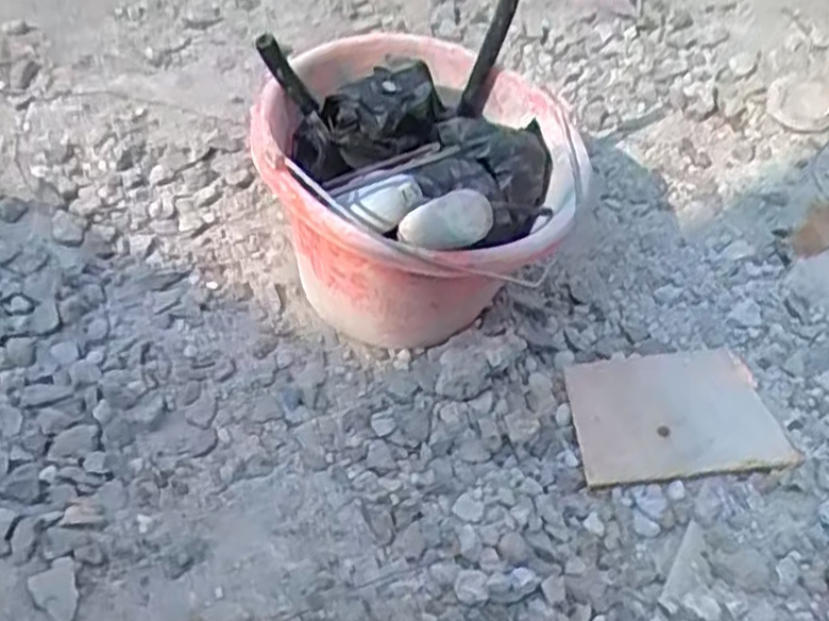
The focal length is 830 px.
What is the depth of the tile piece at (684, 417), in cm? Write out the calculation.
Edge pixels: (585, 476), (802, 454)
Actual span ~ 16.8 cm
Span in pixels = sqrt((802 - 585)**2 + (476 - 454)**2) = 218 px
Distance from the camera = focal length * actual span / span in pixels = 830 * 16.8 / 218 = 64.0 cm
